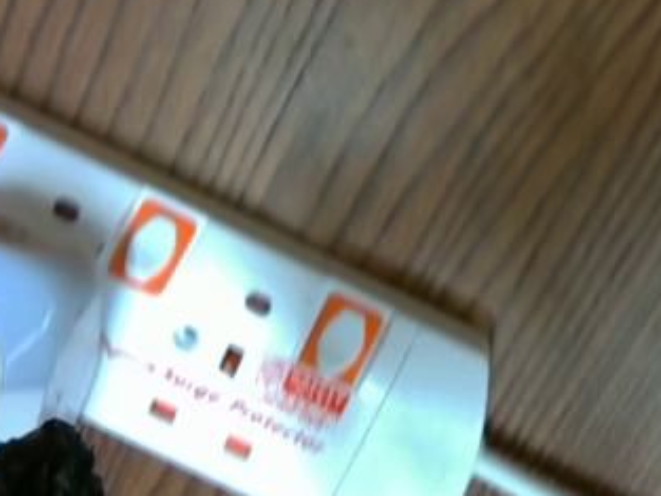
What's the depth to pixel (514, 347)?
About 195 mm
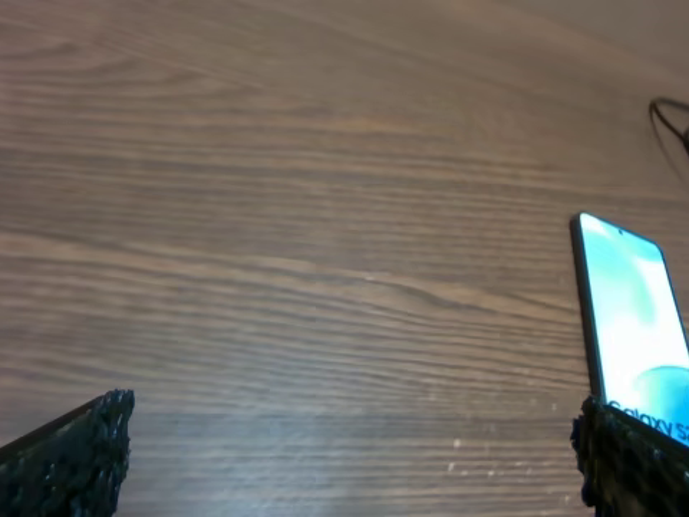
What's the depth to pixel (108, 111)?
About 240 mm
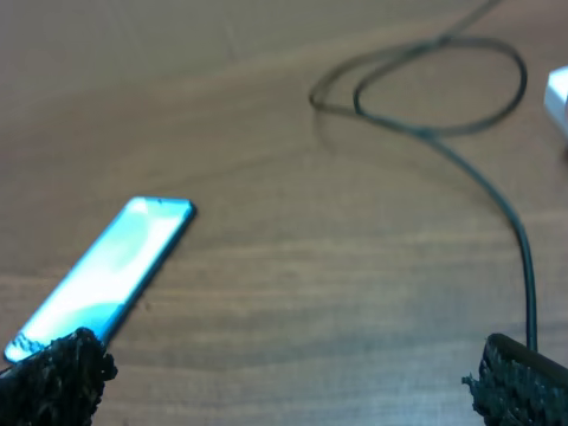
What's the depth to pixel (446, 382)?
About 182 mm
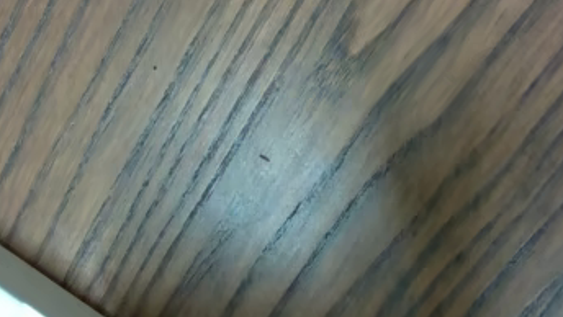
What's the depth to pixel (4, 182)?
About 141 mm
